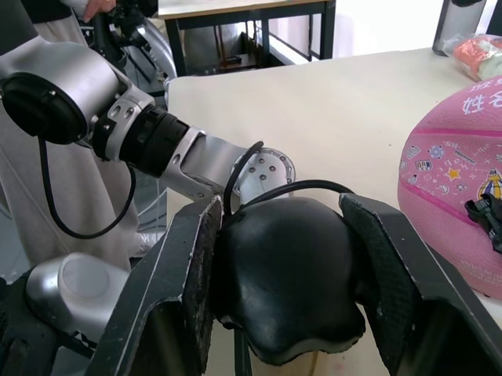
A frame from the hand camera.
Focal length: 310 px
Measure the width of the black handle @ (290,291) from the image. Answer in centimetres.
3.6 cm
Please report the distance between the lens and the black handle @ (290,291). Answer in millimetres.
68 mm
